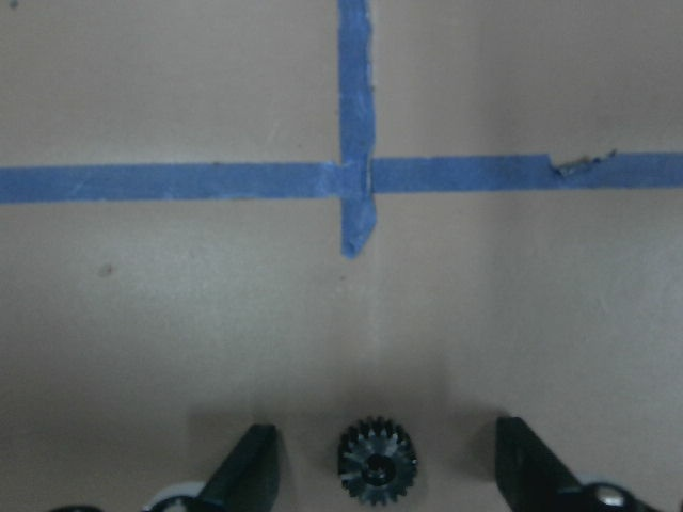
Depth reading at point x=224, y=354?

approximately 14.2 centimeters

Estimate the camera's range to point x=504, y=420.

approximately 14.5 centimeters

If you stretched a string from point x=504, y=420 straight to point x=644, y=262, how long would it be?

approximately 6.2 centimeters

